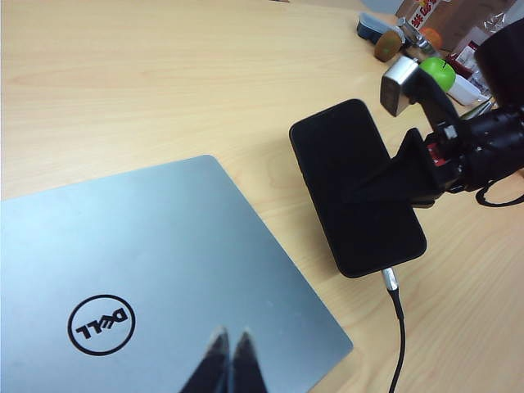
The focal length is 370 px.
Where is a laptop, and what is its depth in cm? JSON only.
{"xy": [128, 265], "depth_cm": 27.2}
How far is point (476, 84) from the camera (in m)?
0.887
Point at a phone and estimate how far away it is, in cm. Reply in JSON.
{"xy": [339, 147], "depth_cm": 35.8}
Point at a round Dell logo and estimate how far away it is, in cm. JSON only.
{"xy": [101, 323], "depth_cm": 24.1}
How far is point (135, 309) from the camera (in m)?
0.256
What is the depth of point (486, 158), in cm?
30.3
